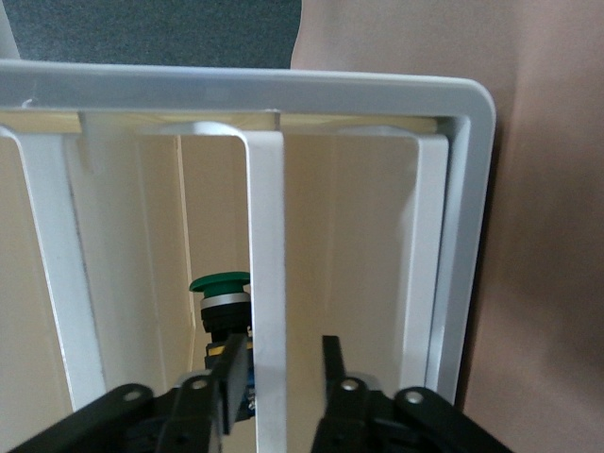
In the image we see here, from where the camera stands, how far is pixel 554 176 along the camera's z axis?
118 mm

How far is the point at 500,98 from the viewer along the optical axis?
14.0 centimetres

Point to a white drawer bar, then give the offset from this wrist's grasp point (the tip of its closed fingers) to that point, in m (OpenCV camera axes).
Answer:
(266,265), offset (-0.003, -0.050, -0.034)

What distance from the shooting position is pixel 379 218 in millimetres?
185

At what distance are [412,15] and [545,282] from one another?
157 mm

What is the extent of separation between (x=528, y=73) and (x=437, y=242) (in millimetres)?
68

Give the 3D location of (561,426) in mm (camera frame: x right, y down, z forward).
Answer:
(83, 64, 118)

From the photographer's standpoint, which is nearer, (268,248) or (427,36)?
(268,248)

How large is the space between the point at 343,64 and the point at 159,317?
0.248 m

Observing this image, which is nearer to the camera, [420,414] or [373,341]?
[420,414]

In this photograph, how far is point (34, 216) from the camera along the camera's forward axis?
114 mm

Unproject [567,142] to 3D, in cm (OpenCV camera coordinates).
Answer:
(8.2, -2.7, 11.3)

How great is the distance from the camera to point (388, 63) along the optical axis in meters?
0.230

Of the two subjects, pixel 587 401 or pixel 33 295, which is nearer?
pixel 587 401

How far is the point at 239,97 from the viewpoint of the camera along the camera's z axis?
113 mm

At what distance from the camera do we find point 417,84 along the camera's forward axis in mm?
125

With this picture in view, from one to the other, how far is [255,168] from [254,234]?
2.3cm

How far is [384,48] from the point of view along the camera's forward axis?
23.5cm

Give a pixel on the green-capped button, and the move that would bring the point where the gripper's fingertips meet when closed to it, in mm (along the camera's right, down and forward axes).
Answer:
(219, 284), offset (-37, -32, 40)
